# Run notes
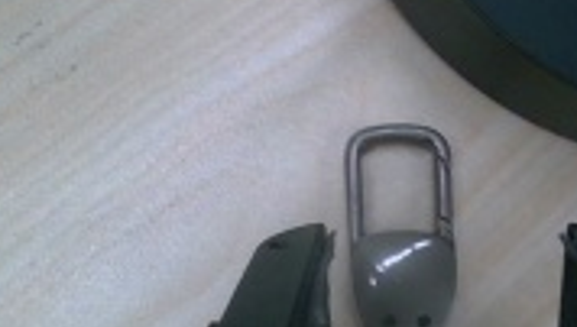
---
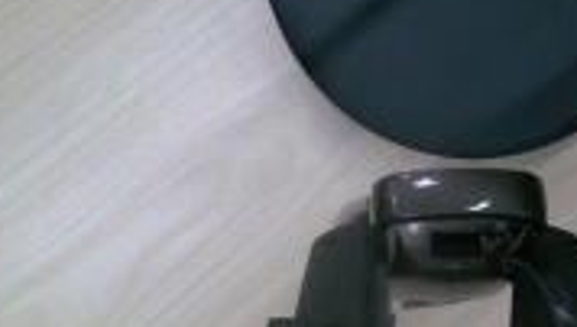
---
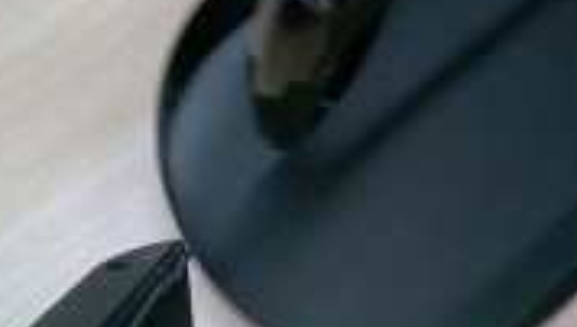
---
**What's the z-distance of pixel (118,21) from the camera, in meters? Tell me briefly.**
Pixel (118,21) is at a depth of 0.261 m.

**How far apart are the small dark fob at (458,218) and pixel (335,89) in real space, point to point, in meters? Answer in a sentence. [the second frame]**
Pixel (335,89) lies at a distance from the small dark fob at (458,218) of about 0.177 m.

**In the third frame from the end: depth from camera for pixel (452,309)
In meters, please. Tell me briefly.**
Along the camera's viewing axis, pixel (452,309) is 0.140 m out.

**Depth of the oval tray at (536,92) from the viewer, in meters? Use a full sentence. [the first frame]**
The camera's distance to the oval tray at (536,92) comes out to 0.127 m.

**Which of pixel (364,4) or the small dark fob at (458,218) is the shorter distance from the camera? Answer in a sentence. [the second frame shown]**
Of pixel (364,4) and the small dark fob at (458,218), the camera is closer to the small dark fob at (458,218).

